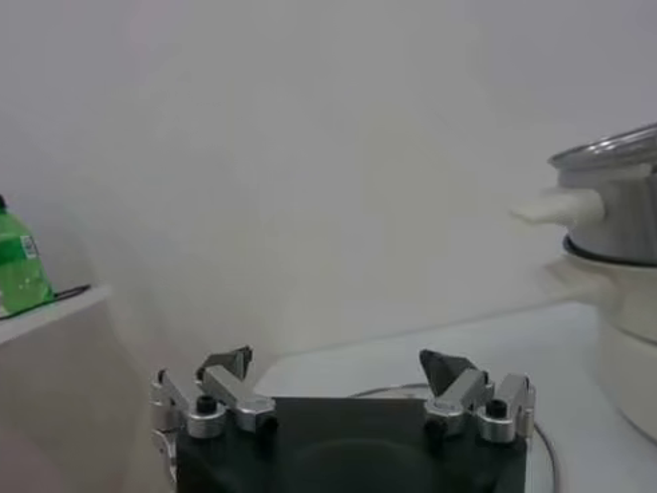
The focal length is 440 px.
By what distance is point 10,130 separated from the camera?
2.673 feet

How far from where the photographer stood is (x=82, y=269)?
0.83 m

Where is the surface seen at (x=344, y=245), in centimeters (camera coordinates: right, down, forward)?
(2.5, -0.1, 69.1)

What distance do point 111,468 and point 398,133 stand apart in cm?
89.0

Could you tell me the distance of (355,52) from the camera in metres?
0.64

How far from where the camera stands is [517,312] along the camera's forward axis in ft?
2.08

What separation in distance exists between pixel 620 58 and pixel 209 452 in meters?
0.66

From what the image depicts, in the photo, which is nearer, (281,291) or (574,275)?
(574,275)

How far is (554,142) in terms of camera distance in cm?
59.3

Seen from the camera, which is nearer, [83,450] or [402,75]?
[402,75]

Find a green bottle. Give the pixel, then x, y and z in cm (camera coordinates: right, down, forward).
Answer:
[14, 252], at (-43.5, 0.8, 59.6)

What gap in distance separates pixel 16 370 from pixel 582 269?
1083 millimetres

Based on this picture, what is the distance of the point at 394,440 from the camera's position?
5.56 inches

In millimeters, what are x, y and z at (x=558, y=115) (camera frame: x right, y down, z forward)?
(305, -173, 586)

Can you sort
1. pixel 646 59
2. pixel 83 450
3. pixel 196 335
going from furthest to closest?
pixel 83 450 → pixel 196 335 → pixel 646 59

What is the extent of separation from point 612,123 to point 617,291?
0.37 meters

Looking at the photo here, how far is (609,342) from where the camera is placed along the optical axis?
0.34 meters

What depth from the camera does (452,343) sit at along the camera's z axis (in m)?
0.60
